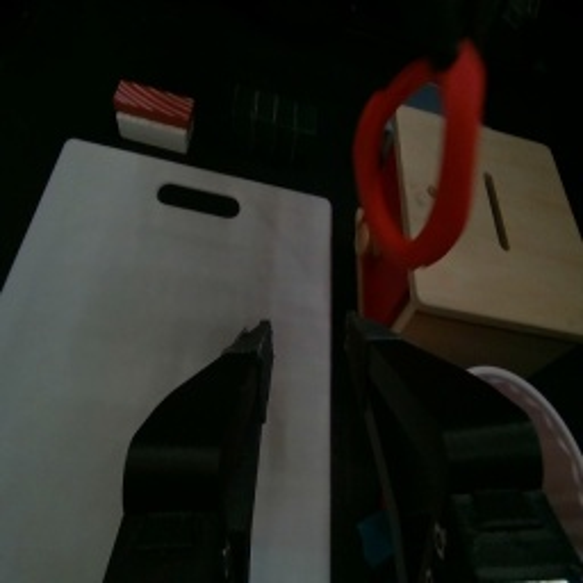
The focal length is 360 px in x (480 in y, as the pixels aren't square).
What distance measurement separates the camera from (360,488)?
0.869 ft

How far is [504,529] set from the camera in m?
0.066

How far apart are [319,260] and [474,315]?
15.3 cm

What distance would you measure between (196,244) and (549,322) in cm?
27.5

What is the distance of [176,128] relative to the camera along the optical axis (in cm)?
36.2

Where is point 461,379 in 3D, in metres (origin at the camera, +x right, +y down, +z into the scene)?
(0.042, 0.016, 0.088)

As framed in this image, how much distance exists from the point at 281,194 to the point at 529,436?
320 mm

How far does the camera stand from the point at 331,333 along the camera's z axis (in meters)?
0.315

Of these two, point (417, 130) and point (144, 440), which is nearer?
point (144, 440)

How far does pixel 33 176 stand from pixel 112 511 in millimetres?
244

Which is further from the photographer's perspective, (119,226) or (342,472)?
(119,226)

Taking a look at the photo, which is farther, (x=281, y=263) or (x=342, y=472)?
(x=281, y=263)

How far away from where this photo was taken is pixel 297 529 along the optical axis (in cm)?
24.5

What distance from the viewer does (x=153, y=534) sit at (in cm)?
6.8

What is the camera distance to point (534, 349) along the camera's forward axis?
253mm

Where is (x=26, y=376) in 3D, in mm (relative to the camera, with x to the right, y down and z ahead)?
(-190, 46, 254)

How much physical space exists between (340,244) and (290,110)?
124 mm

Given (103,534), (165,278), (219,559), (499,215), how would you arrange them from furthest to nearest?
1. (165,278)
2. (499,215)
3. (103,534)
4. (219,559)

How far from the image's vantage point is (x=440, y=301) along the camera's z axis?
22.0 cm

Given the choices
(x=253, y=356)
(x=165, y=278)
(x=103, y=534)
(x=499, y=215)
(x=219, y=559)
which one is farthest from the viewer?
(x=165, y=278)

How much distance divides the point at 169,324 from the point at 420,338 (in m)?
0.196

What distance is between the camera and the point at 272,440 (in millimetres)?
267

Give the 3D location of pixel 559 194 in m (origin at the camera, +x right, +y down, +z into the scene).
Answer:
(0.215, -0.058, 0.281)
